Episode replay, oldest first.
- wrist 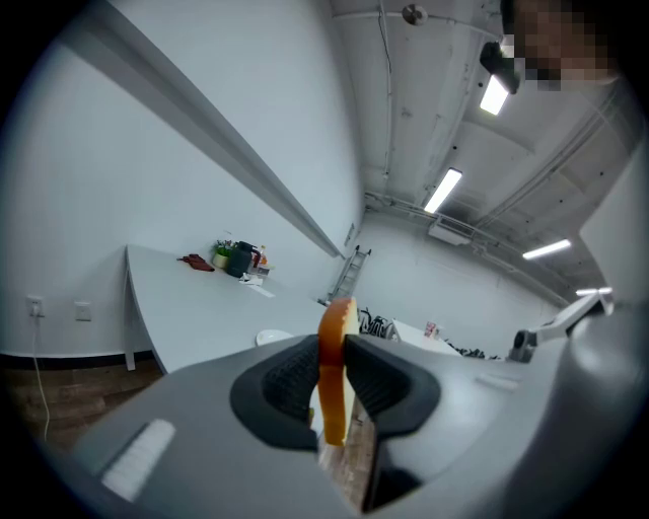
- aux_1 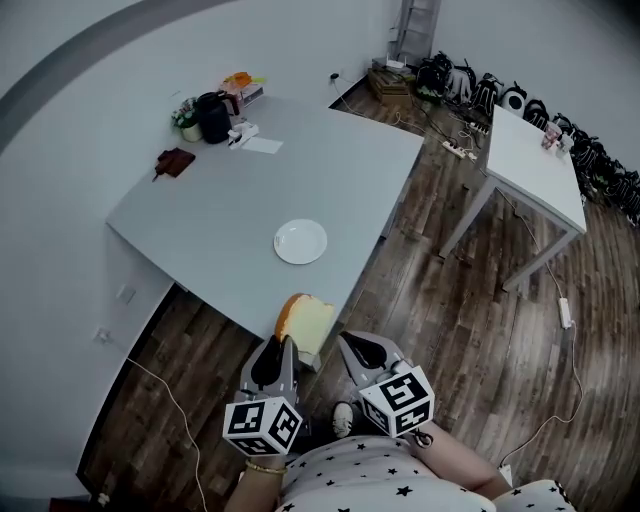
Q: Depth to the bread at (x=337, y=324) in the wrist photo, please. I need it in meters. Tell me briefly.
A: Estimated at 0.11 m.
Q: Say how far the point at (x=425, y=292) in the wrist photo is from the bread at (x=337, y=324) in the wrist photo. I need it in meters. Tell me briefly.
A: Roughly 3.96 m in a straight line.
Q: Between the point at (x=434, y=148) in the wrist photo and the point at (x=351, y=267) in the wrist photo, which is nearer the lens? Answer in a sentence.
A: Pretty sure it's the point at (x=434, y=148) in the wrist photo.
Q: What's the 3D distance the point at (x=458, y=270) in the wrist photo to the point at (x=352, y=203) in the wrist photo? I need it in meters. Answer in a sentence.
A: They're about 3.15 m apart.
